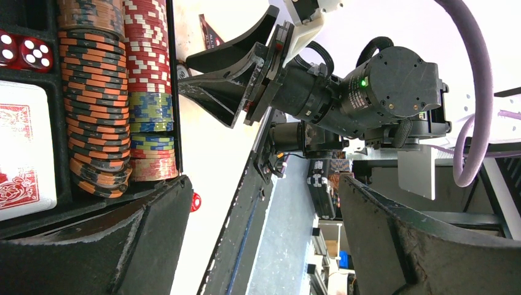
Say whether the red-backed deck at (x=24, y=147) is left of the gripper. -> yes
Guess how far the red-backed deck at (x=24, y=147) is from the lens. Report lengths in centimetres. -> 13.9 centimeters or so.
